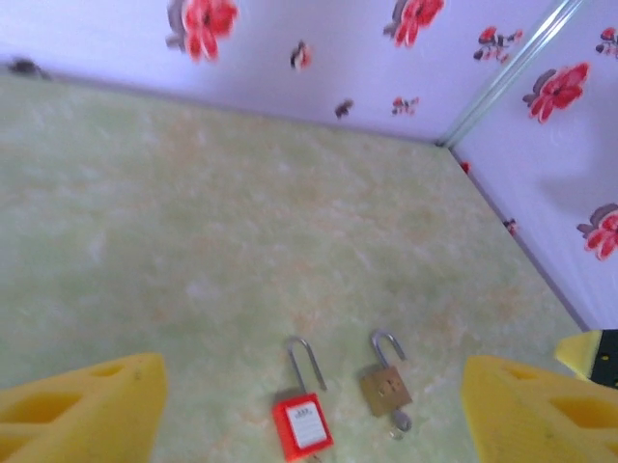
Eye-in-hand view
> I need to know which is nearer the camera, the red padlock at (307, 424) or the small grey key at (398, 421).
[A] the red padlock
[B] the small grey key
[A]
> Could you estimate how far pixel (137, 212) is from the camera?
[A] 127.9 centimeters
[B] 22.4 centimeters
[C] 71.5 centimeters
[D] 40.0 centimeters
[D]
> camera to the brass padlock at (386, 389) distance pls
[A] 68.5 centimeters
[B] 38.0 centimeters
[B]
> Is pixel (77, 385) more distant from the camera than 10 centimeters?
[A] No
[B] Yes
[A]
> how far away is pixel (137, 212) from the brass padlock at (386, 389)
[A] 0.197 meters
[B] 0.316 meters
[B]
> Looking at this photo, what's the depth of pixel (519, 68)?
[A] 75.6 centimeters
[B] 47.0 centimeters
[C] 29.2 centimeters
[A]
